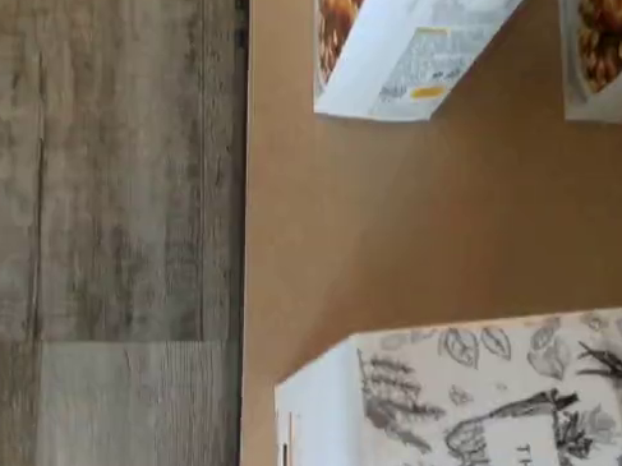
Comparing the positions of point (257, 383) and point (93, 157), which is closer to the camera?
point (257, 383)

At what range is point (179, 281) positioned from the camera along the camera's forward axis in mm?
417

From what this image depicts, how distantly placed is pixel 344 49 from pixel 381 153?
0.240ft

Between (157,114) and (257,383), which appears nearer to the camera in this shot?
(257,383)

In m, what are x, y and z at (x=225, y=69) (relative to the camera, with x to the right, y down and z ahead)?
(-0.050, -0.095, 0.454)

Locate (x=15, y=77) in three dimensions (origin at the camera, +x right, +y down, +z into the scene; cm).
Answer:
(-16.4, -8.6, 43.2)

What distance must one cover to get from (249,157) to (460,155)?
0.338ft

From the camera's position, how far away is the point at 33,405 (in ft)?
1.273

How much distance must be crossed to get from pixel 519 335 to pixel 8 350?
304 millimetres

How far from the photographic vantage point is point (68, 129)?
1.408ft

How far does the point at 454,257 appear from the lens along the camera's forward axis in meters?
0.366

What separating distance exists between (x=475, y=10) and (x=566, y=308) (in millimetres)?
157

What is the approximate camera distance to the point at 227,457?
39.7 centimetres

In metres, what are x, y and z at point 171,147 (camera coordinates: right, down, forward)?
(-0.079, -0.048, 0.437)

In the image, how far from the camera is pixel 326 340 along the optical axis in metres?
0.347

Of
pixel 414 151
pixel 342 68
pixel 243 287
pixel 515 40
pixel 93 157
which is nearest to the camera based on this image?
pixel 342 68

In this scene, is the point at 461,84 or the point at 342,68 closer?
the point at 342,68

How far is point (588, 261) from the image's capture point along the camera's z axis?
14.80 inches

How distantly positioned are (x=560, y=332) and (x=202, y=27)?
0.344m

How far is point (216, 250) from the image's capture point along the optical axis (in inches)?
16.73

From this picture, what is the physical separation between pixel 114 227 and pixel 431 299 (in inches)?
6.99

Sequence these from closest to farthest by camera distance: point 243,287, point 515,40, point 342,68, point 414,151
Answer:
1. point 342,68
2. point 243,287
3. point 414,151
4. point 515,40

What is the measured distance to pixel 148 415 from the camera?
0.396m
